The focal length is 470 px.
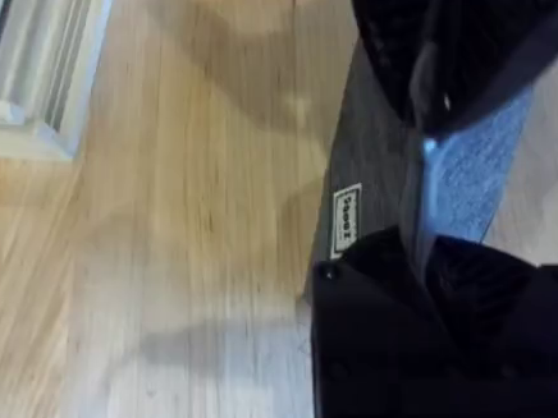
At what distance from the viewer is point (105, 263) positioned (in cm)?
29.2

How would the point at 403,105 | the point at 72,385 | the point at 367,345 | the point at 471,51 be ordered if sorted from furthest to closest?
the point at 72,385 > the point at 403,105 > the point at 471,51 > the point at 367,345

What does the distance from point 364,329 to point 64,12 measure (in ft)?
0.982

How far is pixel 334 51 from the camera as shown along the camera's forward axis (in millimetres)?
321

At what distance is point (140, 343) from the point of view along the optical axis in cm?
27.6

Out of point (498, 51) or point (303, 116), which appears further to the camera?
point (303, 116)

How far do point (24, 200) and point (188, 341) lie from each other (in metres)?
0.144

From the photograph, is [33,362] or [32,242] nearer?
[33,362]

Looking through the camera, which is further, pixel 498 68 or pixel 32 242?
pixel 32 242

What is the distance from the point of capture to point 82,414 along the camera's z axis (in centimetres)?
26.7

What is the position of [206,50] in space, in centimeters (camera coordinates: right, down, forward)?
(-5.0, -11.1, 33.1)

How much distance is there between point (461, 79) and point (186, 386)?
0.215 m

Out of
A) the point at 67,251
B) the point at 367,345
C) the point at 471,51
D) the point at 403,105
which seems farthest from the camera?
the point at 67,251

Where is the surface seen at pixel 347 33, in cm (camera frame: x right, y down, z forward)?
(4.8, -12.2, 32.4)

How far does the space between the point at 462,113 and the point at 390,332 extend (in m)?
0.080

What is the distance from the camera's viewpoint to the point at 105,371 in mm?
273

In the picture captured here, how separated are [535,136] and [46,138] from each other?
0.301m

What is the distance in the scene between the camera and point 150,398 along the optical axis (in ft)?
0.872

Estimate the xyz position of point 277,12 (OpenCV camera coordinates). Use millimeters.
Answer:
(-1, -140, 335)

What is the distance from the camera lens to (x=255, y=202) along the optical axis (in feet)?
0.965

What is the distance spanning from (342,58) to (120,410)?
0.853 ft

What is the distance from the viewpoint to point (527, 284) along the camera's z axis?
142mm

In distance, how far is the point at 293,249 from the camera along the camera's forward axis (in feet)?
0.927
